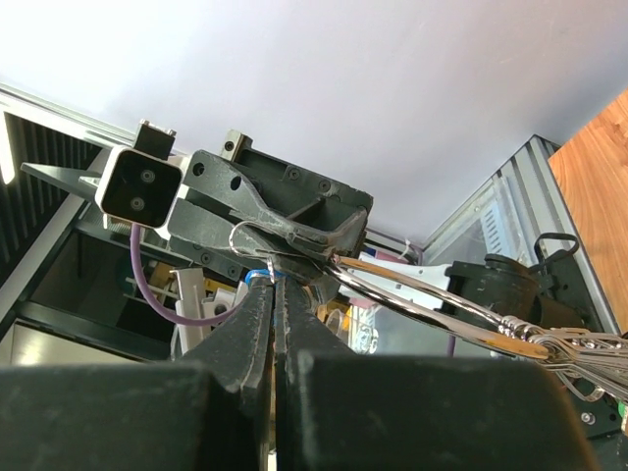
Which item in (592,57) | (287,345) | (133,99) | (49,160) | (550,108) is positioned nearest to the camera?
(287,345)

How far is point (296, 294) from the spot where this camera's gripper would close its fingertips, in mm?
31

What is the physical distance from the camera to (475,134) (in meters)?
0.66

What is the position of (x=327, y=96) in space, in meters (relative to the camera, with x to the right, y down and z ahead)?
(0.019, -0.209, 0.636)

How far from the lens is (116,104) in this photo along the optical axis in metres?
0.68

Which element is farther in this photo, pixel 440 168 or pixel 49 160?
pixel 49 160

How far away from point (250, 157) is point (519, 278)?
0.29 metres

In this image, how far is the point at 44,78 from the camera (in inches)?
25.78

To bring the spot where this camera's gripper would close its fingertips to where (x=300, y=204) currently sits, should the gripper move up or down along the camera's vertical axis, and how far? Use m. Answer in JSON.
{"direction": "up", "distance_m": 0.033}

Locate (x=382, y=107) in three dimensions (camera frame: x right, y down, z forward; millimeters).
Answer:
(100, -192, 640)

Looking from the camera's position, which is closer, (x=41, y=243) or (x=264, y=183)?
(x=264, y=183)

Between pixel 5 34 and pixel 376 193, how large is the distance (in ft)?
2.15

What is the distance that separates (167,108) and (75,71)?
15.5 cm

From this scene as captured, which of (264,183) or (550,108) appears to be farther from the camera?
(550,108)

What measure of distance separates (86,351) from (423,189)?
4.01 metres

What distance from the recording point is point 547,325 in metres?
0.43

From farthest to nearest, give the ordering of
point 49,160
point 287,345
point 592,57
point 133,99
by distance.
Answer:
point 49,160
point 133,99
point 592,57
point 287,345

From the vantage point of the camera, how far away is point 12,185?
318.2 cm

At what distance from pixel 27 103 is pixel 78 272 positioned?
3912 millimetres

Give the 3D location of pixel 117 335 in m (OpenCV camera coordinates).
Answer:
(-1.895, 0.959, 3.890)

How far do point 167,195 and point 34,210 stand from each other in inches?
166.98

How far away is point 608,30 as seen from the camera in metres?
0.53

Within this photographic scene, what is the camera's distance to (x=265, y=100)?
0.65m

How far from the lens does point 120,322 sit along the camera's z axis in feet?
13.15

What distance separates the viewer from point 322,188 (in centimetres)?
23.0

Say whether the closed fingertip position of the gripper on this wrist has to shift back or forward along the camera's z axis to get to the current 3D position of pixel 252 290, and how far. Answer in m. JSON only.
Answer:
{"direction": "back", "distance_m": 0.027}

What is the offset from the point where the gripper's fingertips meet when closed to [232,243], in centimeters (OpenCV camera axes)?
(-2.0, -1.3, 5.3)
